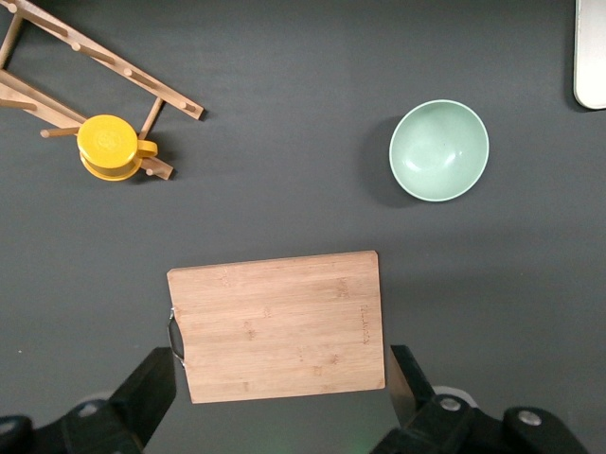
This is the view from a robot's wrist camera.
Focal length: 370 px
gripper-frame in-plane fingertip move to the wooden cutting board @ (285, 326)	23 mm left, 129 mm down
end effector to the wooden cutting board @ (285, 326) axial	417 mm
